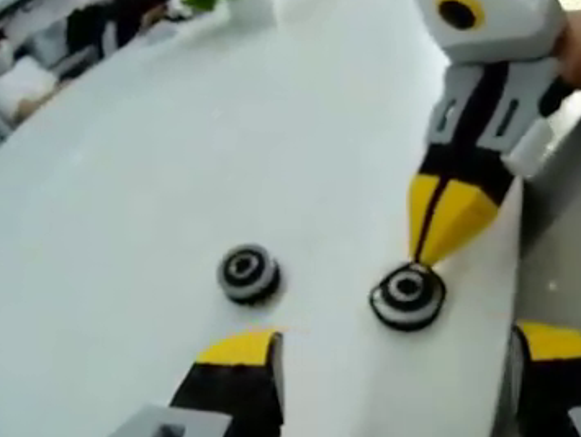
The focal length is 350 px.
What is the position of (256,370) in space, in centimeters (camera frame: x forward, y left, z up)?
(9.3, 1.2, -4.3)

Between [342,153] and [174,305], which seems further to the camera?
[342,153]

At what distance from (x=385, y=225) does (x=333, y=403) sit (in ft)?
0.440

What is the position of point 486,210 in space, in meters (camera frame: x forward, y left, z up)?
(0.155, -0.098, 0.002)

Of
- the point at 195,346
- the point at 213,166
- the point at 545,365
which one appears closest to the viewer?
the point at 545,365

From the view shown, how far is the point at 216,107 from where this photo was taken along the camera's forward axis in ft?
1.508

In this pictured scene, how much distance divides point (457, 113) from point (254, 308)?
0.594 feet

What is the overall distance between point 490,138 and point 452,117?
1.43 inches

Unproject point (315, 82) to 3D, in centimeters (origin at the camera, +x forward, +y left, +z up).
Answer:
(44.1, -2.7, 18.0)

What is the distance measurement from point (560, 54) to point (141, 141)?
0.478 metres

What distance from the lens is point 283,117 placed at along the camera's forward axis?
394 millimetres

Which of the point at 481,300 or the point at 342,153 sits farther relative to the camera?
the point at 342,153

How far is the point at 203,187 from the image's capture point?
1.106ft

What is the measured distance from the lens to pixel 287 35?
2.062 ft

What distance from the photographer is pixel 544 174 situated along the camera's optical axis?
221 millimetres

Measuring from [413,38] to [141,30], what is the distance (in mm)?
1777

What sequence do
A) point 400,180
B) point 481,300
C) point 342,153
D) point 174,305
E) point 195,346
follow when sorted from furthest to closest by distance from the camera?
point 342,153
point 400,180
point 174,305
point 195,346
point 481,300

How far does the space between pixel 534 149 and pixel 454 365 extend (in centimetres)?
12.7

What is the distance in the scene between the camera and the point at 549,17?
118mm

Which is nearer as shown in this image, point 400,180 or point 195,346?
point 195,346

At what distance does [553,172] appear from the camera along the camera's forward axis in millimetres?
211

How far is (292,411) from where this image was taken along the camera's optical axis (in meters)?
0.179

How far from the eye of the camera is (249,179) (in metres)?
0.328
